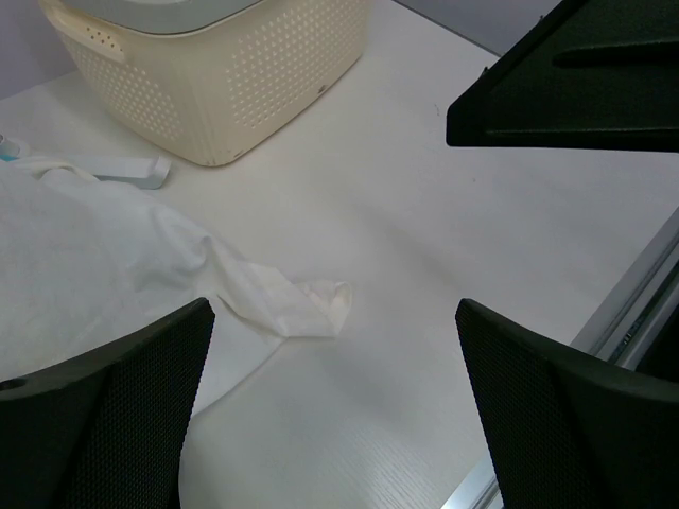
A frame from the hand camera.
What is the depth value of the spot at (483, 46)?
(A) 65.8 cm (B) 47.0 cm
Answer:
(A) 65.8 cm
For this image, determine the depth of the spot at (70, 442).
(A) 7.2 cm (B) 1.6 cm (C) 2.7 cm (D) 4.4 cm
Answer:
(A) 7.2 cm
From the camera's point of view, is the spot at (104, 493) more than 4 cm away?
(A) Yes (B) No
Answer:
(A) Yes
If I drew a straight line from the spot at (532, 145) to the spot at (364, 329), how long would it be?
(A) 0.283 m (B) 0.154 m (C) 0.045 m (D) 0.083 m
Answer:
(A) 0.283 m
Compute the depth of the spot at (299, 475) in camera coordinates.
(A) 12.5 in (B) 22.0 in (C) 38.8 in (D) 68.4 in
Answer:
(A) 12.5 in
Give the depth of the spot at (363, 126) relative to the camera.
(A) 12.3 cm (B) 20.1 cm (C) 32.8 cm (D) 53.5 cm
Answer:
(D) 53.5 cm
